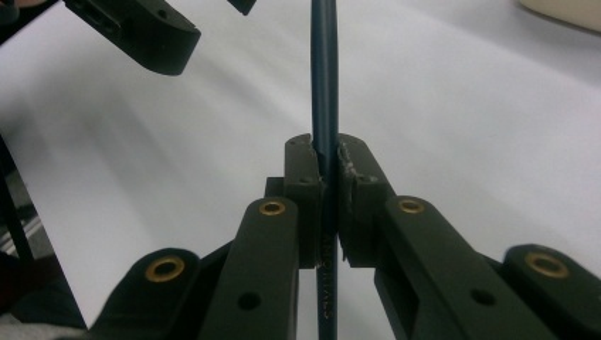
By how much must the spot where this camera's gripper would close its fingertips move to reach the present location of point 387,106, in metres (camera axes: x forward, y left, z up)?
(0.074, -0.044, 0.045)

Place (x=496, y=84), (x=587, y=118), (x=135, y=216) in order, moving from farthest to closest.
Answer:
(x=135, y=216) → (x=496, y=84) → (x=587, y=118)

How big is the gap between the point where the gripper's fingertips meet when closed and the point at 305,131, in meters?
0.088

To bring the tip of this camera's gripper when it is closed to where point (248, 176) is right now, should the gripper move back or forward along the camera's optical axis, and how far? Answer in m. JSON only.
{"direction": "forward", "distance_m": 0.078}

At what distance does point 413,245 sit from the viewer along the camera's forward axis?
0.200ft

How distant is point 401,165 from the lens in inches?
6.63

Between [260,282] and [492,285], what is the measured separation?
3.9 centimetres

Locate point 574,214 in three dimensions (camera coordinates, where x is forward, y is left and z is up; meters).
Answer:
(0.137, -0.123, -0.020)

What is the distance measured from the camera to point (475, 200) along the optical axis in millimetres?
151

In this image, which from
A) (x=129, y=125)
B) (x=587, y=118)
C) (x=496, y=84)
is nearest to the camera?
(x=587, y=118)

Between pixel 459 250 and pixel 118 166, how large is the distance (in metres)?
0.232

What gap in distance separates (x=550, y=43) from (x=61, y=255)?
0.329 m

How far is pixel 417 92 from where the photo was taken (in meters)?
0.185

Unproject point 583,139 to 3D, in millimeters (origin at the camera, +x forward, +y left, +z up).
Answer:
(150, -139, 15)

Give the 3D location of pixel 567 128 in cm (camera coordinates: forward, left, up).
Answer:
(15.4, -13.5, 2.1)

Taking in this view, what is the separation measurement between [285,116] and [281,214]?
0.456ft

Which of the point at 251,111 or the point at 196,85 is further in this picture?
the point at 196,85

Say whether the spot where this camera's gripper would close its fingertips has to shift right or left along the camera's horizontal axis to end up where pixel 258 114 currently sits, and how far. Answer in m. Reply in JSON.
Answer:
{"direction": "left", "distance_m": 0.037}

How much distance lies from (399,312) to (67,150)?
27.6cm

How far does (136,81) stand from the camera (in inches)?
10.23

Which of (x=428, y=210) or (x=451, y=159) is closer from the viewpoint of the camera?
(x=428, y=210)

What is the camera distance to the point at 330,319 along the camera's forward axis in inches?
4.13

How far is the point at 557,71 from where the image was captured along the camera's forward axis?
169 mm

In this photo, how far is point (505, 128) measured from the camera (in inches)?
6.39

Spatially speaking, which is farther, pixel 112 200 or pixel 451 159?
pixel 112 200

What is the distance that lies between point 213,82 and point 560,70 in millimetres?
220

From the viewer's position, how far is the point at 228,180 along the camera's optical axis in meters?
0.193
